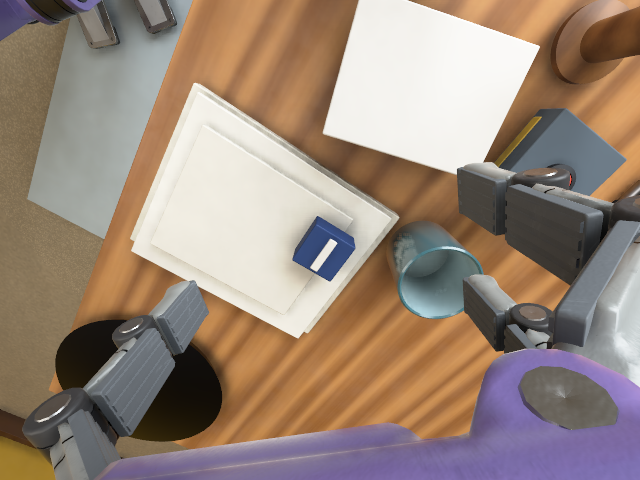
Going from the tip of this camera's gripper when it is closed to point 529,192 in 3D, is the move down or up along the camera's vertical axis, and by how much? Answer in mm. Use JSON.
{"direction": "up", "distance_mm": 29}

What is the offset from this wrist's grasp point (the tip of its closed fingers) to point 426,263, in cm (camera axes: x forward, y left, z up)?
(25.7, -14.1, -1.6)

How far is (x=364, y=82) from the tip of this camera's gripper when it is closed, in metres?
0.204

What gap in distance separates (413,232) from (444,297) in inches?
3.44

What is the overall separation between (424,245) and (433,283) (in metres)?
0.098

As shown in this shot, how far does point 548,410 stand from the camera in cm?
2.9

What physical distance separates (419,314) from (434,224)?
0.372 ft

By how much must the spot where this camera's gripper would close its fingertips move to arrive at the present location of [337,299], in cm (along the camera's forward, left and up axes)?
(29.2, -2.3, -7.2)

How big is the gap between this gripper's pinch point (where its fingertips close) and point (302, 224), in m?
0.220

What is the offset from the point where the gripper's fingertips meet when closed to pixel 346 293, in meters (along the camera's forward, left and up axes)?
(0.287, -0.036, -0.062)

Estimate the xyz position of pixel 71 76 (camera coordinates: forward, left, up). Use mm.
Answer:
(1025, 855, 563)

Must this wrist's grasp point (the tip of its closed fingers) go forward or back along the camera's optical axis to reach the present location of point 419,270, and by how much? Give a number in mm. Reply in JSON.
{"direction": "forward", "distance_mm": 261}

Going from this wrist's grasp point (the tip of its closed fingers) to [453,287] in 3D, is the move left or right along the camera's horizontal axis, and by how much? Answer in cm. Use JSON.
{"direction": "right", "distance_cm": 15.9}

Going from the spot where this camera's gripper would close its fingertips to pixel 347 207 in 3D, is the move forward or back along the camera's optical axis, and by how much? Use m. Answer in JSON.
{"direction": "forward", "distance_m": 0.213}

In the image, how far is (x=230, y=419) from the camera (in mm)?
549

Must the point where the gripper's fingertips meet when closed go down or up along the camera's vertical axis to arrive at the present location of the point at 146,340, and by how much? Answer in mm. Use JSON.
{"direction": "down", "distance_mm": 21}

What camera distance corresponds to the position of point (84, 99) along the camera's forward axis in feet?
3.452

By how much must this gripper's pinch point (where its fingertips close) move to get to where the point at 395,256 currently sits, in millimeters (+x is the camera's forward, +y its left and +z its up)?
(203, -86, -4)

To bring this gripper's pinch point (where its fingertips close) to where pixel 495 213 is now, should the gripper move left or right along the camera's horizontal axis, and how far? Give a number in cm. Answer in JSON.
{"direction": "right", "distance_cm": 5.7}

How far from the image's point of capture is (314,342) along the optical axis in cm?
47.1
